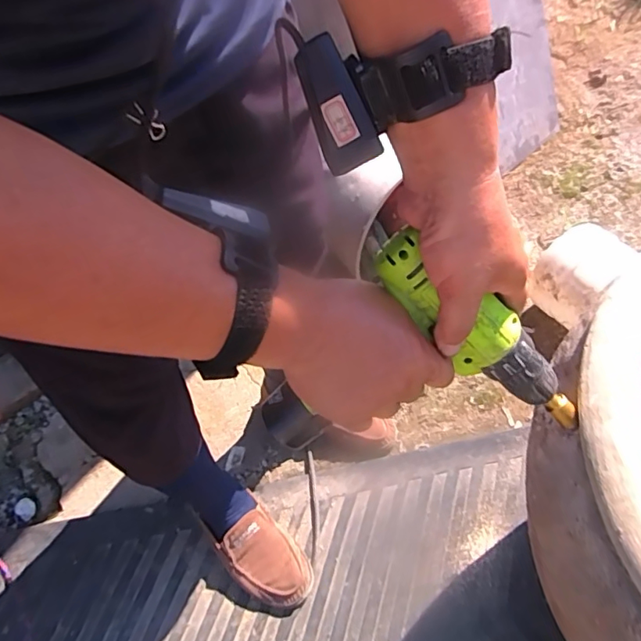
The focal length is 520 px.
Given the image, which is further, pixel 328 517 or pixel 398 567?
pixel 328 517

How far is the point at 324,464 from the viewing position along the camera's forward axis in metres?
0.88

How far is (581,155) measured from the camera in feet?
4.00

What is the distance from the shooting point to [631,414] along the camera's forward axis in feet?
1.26

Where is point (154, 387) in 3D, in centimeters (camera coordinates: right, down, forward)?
(-17.4, 7.2, 56.5)

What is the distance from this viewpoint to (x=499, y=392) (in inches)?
35.24

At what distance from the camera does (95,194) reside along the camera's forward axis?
24.1cm

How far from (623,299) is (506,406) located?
0.47m

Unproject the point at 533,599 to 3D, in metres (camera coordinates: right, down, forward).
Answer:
(0.304, 0.398, 0.697)

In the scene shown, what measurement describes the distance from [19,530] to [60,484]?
88 mm

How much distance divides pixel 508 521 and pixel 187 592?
50.3 cm

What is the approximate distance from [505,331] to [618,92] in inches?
51.57

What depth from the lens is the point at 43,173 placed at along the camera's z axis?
22.5 centimetres

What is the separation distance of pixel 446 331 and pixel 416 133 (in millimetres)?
128

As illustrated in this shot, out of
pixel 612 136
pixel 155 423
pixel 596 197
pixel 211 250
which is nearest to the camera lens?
pixel 211 250

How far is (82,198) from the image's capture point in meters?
0.23

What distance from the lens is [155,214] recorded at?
0.853 feet

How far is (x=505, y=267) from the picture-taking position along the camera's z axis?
0.32m

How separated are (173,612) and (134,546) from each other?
0.12 metres

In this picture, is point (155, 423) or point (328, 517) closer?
point (155, 423)

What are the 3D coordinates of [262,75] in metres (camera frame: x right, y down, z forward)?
(-0.048, -0.207, 0.456)

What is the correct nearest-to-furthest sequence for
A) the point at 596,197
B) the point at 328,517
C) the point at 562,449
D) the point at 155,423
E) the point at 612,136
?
the point at 562,449 < the point at 155,423 < the point at 328,517 < the point at 596,197 < the point at 612,136

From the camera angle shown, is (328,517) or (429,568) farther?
(328,517)
